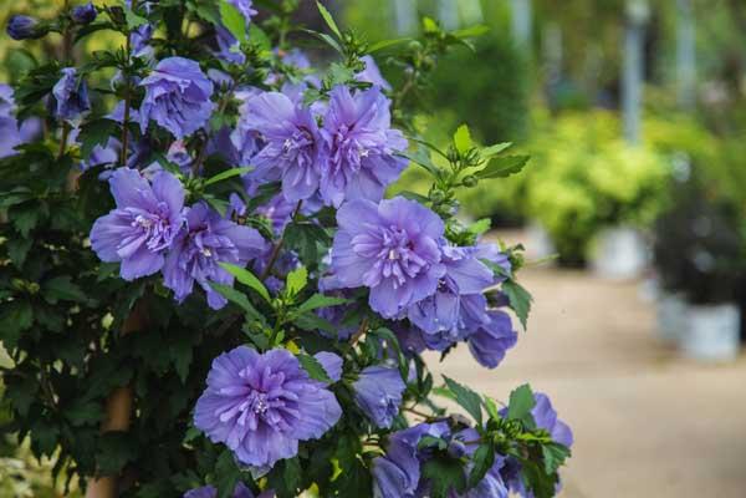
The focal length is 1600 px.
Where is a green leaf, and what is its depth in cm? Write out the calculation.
Position in the image: (321, 303)
Opposite edges: (299, 306), (348, 299)
Size in the image = √((348 − 299)² + (306 − 299)²) = 49 px
True size ≈ 2.9 cm
Depth = focal length × true size / size in the image = 1600 × 2.9 / 49 = 94.7 cm
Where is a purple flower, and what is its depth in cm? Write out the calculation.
Position in the image: (264, 406)
Opposite edges: (200, 396), (340, 416)
Size in the image = √((340 − 200)² + (416 − 396)²) = 141 px
True size ≈ 8.2 cm
Depth = focal length × true size / size in the image = 1600 × 8.2 / 141 = 93.0 cm
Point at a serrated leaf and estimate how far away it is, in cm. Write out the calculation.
Position in the image: (248, 279)
Opposite edges: (220, 263), (271, 298)
Size in the image = √((271 − 220)² + (298 − 263)²) = 62 px
True size ≈ 3.5 cm
Depth = focal length × true size / size in the image = 1600 × 3.5 / 62 = 90.3 cm
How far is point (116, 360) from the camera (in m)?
1.08
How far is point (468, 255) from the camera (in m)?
0.95
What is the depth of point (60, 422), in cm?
112.0
